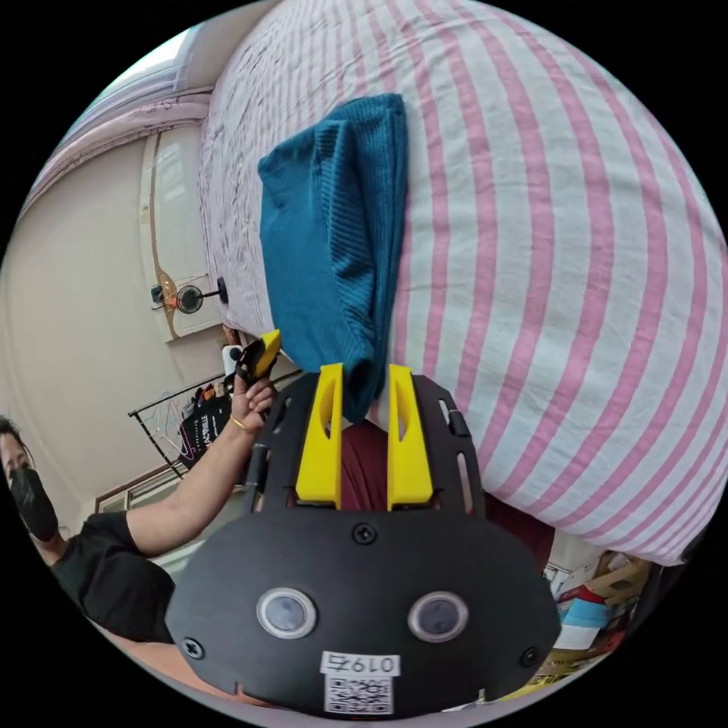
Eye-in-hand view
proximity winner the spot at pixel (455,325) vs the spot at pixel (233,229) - The spot at pixel (455,325).
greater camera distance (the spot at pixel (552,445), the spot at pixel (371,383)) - The spot at pixel (371,383).
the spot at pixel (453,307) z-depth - 137 millimetres.
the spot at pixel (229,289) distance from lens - 881 millimetres.
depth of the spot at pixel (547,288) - 86 millimetres.
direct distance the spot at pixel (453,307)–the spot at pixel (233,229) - 775 millimetres.
